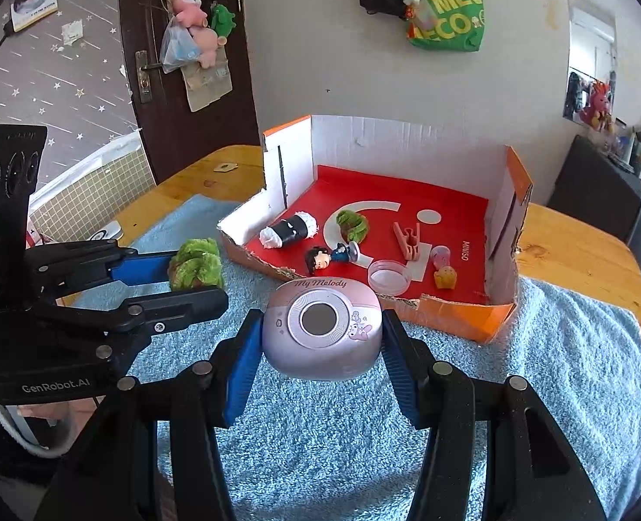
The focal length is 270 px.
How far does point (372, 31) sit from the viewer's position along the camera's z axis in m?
0.821

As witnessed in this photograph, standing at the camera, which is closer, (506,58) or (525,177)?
(525,177)

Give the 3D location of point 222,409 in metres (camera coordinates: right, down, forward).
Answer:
(-0.027, 0.041, 0.063)

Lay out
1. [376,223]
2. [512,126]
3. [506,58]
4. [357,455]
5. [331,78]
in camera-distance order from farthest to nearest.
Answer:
[331,78]
[512,126]
[506,58]
[376,223]
[357,455]

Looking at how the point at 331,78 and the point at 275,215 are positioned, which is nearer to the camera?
the point at 275,215

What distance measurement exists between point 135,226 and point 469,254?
1.528 feet

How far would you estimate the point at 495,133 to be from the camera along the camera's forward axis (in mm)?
893

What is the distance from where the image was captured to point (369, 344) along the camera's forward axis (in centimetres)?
9.5

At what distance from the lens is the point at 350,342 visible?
0.308 feet

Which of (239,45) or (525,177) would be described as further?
(239,45)

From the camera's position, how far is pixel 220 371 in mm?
76

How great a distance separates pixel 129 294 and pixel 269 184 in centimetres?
19.9

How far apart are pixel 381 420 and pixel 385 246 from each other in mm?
171

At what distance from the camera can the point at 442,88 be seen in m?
0.879

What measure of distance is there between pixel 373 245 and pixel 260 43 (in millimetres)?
1398

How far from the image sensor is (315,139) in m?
0.340

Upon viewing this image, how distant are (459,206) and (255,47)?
4.597 feet

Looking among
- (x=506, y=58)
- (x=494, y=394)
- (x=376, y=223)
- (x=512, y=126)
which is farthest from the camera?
(x=512, y=126)

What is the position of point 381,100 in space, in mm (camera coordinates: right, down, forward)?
(275, -717, 1043)

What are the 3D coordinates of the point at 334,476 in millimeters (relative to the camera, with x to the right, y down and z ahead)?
(9, 132, 126)

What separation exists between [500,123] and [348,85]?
71.0 cm

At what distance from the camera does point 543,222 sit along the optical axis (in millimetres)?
296

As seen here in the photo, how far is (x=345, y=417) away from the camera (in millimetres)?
156
